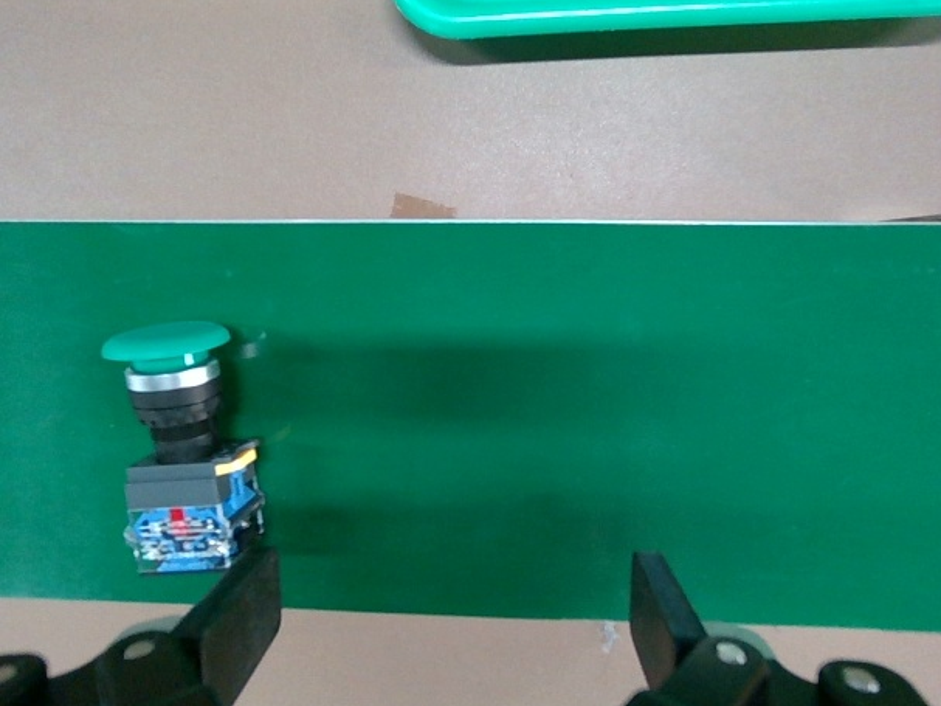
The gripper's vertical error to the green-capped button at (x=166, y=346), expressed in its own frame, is 5.6 cm up.
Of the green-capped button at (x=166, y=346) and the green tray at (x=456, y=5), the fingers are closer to the green-capped button.
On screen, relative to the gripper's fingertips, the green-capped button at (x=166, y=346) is higher.
